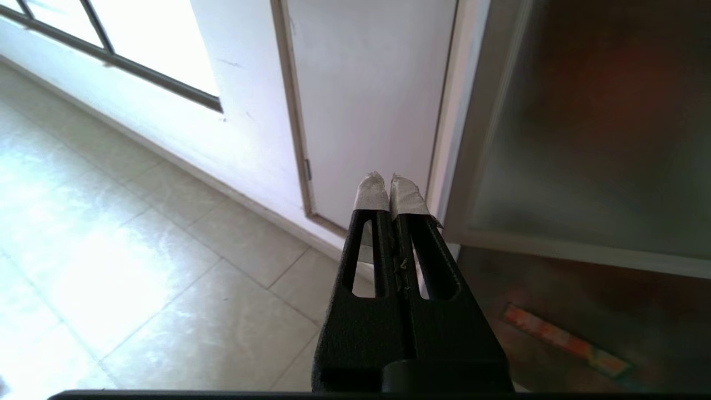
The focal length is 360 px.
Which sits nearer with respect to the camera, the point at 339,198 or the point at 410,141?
the point at 410,141

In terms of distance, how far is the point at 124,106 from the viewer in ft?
6.967

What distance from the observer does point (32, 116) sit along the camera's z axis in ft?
8.408

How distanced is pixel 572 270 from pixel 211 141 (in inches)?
61.48

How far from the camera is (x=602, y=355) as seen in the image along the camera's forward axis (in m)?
0.779

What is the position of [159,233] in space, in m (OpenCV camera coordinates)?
(-0.986, 0.158, 1.786)

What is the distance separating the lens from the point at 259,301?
1502 millimetres

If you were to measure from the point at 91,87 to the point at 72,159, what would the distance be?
475 millimetres

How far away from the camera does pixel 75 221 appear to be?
6.120ft

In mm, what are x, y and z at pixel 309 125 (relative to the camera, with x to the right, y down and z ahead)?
(-168, -264, 1257)

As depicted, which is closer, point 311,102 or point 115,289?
point 311,102

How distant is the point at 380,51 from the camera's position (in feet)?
2.979

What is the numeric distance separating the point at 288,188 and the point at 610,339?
1.192 meters

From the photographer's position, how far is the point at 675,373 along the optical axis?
69.1 centimetres

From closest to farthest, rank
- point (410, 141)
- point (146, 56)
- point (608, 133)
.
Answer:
point (608, 133) < point (410, 141) < point (146, 56)

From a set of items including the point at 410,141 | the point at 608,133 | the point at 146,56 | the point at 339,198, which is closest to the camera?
the point at 608,133

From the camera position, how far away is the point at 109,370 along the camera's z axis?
1332 millimetres

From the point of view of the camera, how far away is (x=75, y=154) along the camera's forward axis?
7.387 feet

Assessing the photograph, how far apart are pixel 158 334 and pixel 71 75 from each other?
6.494 ft

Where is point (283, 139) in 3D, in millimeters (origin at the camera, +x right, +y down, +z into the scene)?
(-277, -229, 1346)

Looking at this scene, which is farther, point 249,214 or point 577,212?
point 249,214

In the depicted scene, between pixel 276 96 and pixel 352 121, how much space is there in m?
0.298

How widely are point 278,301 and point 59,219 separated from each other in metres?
1.340
